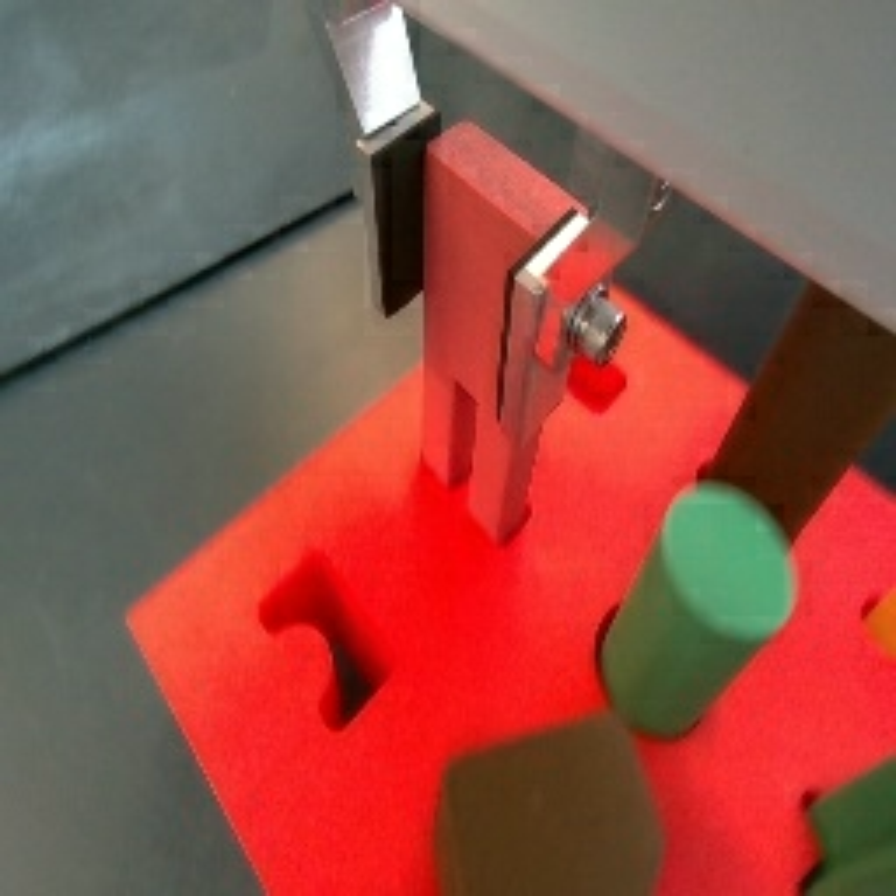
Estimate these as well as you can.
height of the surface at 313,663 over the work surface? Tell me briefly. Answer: It's 51 millimeters up.
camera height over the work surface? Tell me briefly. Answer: The camera is at 211 millimeters.
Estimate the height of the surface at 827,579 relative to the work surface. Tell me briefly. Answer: It's 50 millimeters up.
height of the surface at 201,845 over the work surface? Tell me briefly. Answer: It's 0 millimeters up.
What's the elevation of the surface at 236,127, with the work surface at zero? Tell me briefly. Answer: It's 41 millimeters up.
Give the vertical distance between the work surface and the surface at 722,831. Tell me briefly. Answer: It's 50 millimeters up.
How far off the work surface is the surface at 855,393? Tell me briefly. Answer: Its height is 111 millimeters.
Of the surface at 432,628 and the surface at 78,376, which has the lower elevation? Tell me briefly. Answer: The surface at 78,376 is lower.
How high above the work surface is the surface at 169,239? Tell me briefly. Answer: It's 18 millimeters up.
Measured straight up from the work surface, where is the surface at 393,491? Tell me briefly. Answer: It's 50 millimeters up.
